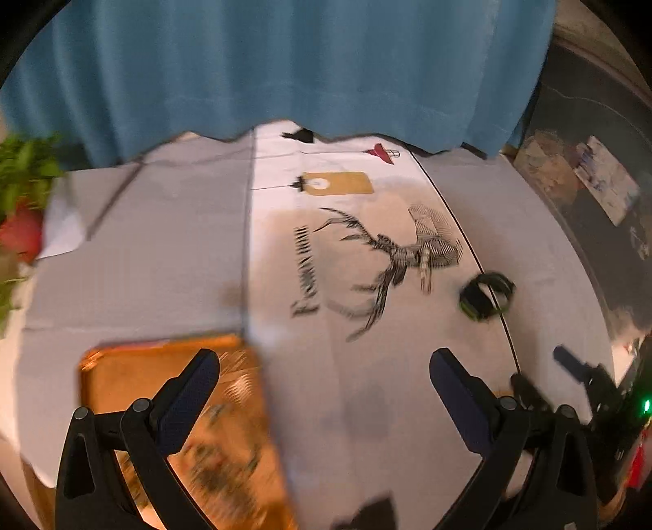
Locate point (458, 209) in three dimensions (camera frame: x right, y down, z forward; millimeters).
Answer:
(228, -114, 374)

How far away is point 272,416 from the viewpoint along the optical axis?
205 millimetres

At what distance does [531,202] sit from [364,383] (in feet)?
1.86

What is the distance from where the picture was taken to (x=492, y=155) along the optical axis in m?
0.47

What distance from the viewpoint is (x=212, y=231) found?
31.7 cm

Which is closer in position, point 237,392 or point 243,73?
point 237,392

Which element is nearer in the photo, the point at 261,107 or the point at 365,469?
the point at 365,469

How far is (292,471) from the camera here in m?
0.18

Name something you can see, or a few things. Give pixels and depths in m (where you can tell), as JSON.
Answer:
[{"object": "dark clear storage bin", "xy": [591, 204]}, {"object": "orange tray", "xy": [135, 371], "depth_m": 0.209}, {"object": "green-edged strap", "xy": [485, 296], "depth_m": 0.270}, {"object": "red pot", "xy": [23, 234]}]

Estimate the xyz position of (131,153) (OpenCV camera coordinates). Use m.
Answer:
(-0.416, -0.265, 0.371)

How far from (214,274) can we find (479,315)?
1.064 ft

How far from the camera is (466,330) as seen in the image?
0.857 ft

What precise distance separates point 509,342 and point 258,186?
1.411 ft

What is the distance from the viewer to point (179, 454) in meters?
0.17

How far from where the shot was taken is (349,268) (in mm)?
297

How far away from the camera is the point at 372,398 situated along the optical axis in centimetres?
22.0

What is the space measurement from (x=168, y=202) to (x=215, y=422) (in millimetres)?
341

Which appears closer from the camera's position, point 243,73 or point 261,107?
point 243,73
